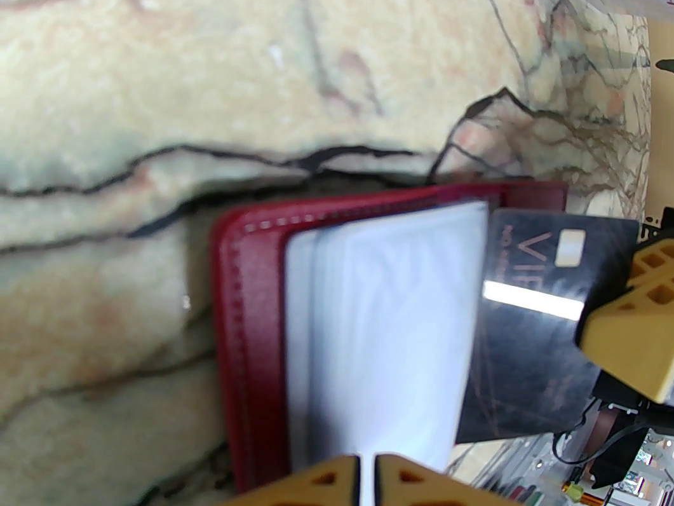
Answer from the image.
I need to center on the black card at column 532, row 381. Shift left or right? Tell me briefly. Going by the photo, right.
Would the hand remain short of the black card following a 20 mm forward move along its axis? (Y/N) Y
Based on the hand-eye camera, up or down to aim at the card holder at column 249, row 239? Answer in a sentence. The answer is up.
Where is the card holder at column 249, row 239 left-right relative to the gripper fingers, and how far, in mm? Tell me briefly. 14 mm left or so.
